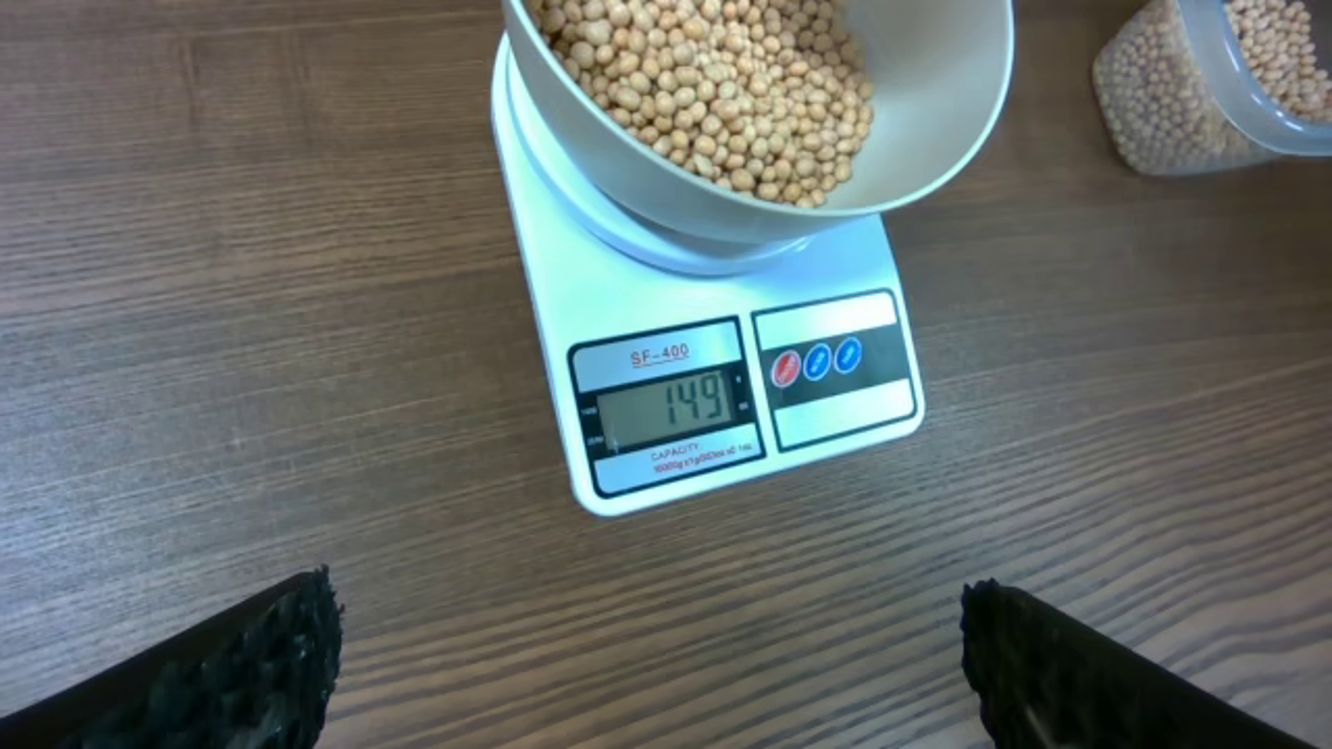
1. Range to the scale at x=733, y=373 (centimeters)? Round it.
Close to 26 cm.
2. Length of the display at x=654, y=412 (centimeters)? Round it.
Approximately 5 cm.
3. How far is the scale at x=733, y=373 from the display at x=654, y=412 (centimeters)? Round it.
About 3 cm, straight-line.
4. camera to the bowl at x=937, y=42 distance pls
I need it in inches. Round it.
Around 9 in.
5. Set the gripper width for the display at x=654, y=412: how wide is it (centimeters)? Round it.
2 cm
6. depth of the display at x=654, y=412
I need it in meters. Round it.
Approximately 0.25 m.
